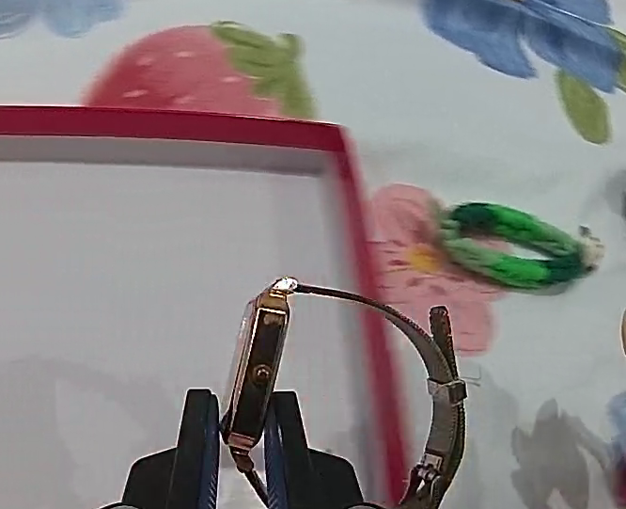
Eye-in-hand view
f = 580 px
Let me know the depth of the point at (183, 319). Measure in inches. No need to be exact.
Answer:
8 inches
Need depth of the point at (7, 443) from the camera. Measure in inches. No need to be exact.
Answer:
6 inches
Does the point at (47, 391) appear closer to the camera than the point at (285, 481) in this picture? Reply YES or NO.
Answer:
NO
Could you estimate how far the point at (354, 429) is from the camera, in inches? No need to be exact.
Answer:
8 inches
Determine whether the point at (314, 377) is located at a distance greater than 3 inches from the camera. Reply YES or NO.
Answer:
YES
